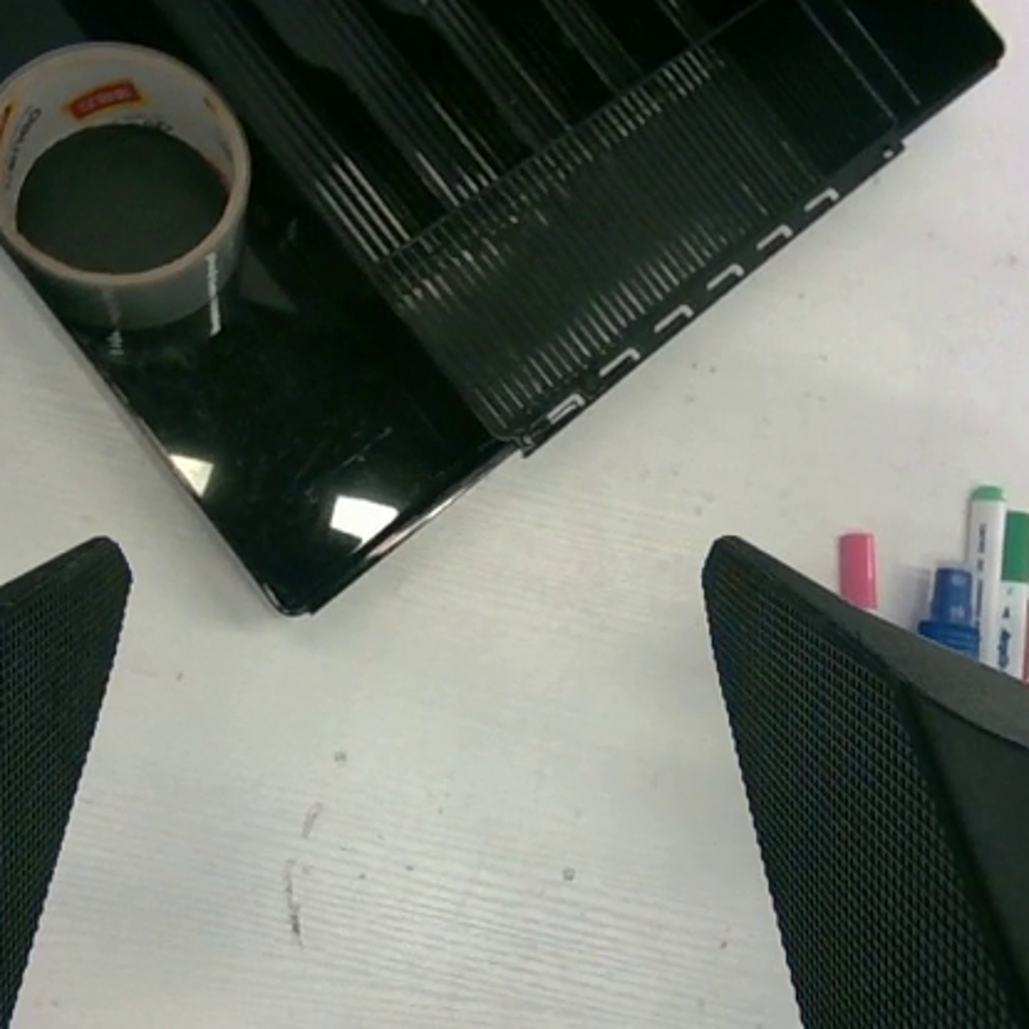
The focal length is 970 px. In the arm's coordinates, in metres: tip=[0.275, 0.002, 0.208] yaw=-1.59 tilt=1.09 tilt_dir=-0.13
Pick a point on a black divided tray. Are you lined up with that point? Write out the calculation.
Black divided tray: pixel (549, 80)
Where the gripper would land if it went straight down: (306, 641)
Error right in the image ≈ 0.086 m
Error up in the image ≈ 0.220 m
Image right, in the arm's axes = (cos(yaw), sin(yaw)) = (cos(-1.59), sin(-1.59)) = (-0.019, -1.000)
Image up, in the arm's axes = (-sin(yaw), cos(yaw)) = (1.000, -0.019)
Move = error right × image right + error up × image up = 0.086 × (-0.019, -1.000) + 0.220 × (1.000, -0.019) = (0.218, -0.090) m
Goal = tip + move = (0.275, 0.002) + (0.218, -0.090) = (0.493, -0.088) m
Length of the move = √(0.218² + (-0.090)²) = 0.236 m
Lined up (within 0.02 m)? 0.236 ≥ 0.02, so no
